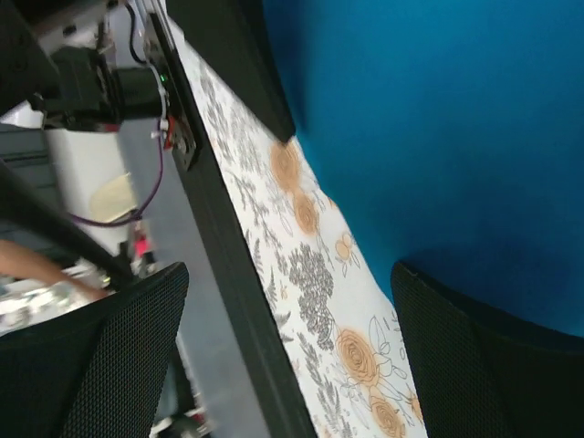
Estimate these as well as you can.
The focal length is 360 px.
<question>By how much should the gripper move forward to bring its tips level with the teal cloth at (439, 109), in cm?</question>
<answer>3.2cm</answer>
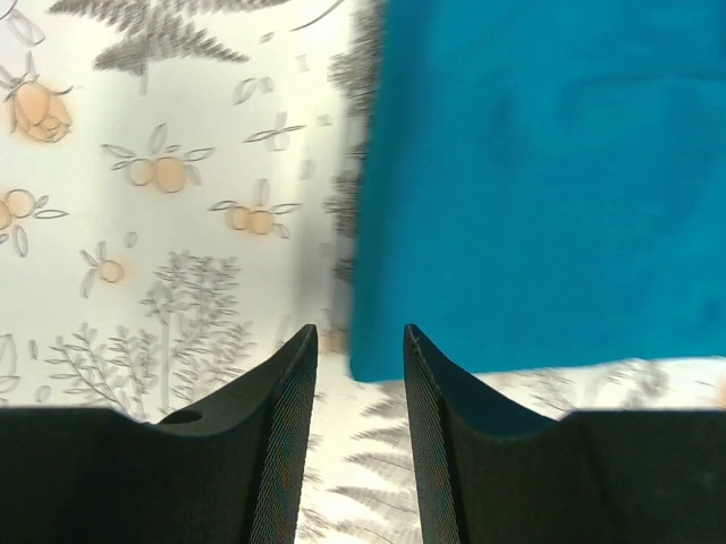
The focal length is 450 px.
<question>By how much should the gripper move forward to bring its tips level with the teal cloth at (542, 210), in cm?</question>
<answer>6.3cm</answer>
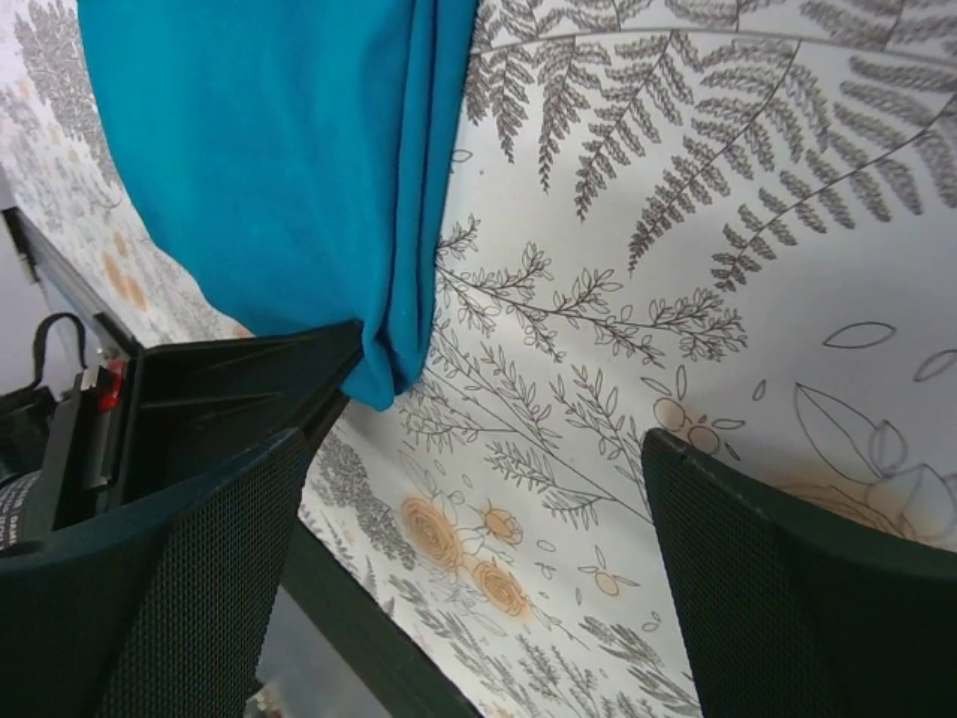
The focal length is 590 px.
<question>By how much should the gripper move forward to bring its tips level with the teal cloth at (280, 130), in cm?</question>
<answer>9.7cm</answer>
